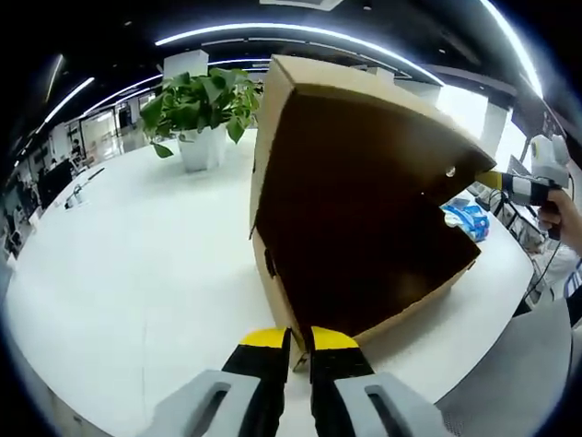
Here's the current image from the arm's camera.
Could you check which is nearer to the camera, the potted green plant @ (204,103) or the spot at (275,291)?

The spot at (275,291) is nearer.

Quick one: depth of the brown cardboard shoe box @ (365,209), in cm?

24.3 cm from the camera.

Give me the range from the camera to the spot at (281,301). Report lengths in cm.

It's roughly 12.3 cm from the lens.

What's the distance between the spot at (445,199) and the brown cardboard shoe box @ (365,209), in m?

About 0.146 m.

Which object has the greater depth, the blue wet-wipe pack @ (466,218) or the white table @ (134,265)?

The blue wet-wipe pack is farther.

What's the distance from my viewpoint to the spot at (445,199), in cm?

23.4 cm or so.

